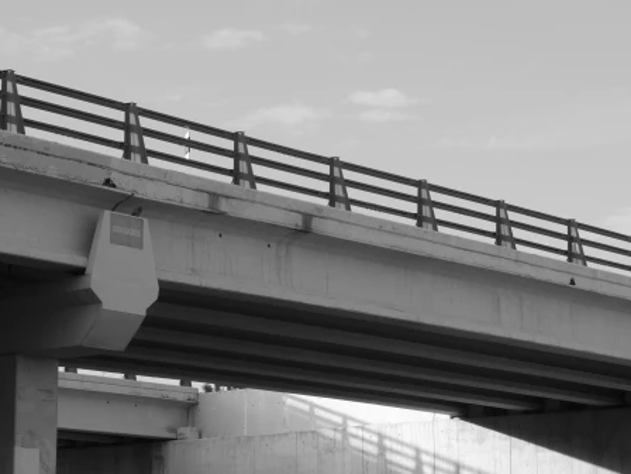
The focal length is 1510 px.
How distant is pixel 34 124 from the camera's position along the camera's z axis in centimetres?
2193

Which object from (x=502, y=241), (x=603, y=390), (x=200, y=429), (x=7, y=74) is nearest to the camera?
(x=7, y=74)

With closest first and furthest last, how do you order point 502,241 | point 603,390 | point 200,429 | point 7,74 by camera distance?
1. point 7,74
2. point 502,241
3. point 603,390
4. point 200,429

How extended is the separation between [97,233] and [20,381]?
3014 mm

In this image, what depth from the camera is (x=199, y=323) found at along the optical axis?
95.5 feet

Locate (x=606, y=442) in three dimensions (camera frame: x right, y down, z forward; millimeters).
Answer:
(8145, 5744, 42599)

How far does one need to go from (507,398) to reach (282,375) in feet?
26.7

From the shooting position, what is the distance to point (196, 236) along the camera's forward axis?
78.9 feet

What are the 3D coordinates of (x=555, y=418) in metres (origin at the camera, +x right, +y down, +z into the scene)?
(6.92, 5.22, 43.79)

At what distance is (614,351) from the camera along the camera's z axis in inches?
1313

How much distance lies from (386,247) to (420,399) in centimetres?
1745

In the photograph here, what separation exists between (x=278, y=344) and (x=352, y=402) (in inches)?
589

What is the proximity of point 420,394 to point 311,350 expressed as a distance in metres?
8.57

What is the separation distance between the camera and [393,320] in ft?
91.2

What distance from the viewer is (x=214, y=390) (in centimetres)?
5216

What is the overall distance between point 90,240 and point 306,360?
12917 mm

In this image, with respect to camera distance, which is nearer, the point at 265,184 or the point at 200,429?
the point at 265,184

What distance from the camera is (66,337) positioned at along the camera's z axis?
22.7 metres

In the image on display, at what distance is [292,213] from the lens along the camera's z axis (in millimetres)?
25177

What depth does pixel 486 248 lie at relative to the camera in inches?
1170

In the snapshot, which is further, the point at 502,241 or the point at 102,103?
the point at 502,241

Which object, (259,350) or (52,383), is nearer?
(52,383)

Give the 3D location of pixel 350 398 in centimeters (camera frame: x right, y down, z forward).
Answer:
(98, 457, 4289)
